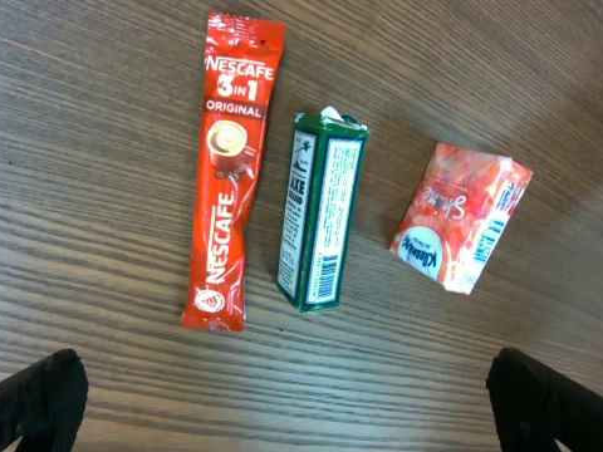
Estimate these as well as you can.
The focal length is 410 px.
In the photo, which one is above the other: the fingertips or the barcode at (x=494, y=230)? the barcode at (x=494, y=230)
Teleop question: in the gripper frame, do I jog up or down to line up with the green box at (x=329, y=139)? up
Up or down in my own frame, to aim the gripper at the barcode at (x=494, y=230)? down
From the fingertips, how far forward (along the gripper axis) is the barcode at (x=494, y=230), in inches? 4.7 in
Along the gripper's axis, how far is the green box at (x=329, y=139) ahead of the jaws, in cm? 11.0 cm
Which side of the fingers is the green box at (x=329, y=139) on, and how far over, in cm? right 1.8 cm
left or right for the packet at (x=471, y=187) right
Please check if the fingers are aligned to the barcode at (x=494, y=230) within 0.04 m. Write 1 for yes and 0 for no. 0
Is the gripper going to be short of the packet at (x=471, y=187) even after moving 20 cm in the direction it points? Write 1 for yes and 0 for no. 0
